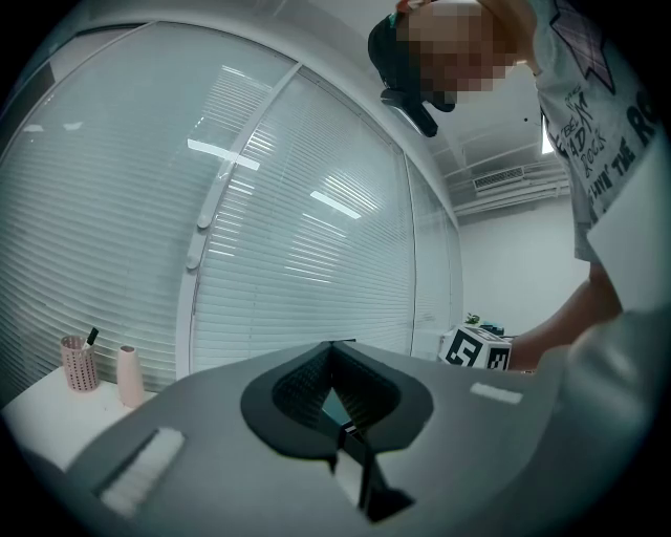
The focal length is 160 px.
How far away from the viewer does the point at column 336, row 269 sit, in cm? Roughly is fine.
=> About 58 centimetres from the camera.
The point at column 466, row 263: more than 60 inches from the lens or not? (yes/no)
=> Yes.
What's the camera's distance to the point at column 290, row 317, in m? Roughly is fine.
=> The point at column 290, row 317 sits about 0.46 metres away.
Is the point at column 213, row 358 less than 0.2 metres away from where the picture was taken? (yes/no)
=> No.
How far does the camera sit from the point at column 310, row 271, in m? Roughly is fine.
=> It's about 0.52 metres away.
